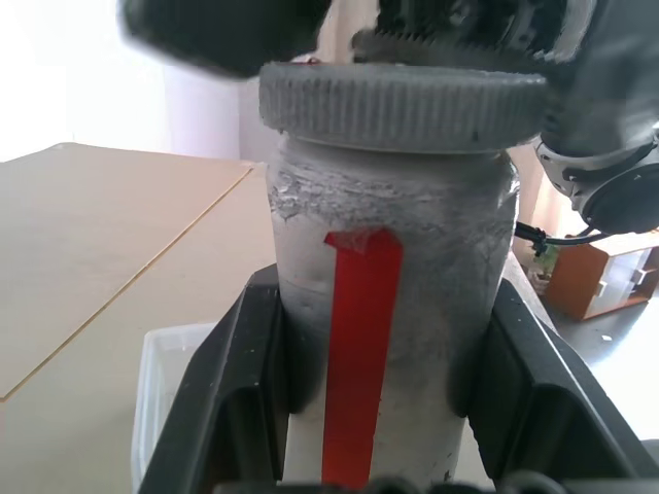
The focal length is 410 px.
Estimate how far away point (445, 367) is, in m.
0.07
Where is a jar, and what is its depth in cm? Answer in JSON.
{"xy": [391, 279], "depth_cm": 5.9}
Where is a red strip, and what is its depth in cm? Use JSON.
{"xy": [360, 351], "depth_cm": 6.4}
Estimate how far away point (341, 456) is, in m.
0.07
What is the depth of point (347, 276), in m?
0.06
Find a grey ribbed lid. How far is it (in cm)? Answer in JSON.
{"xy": [402, 103], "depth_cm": 5.3}
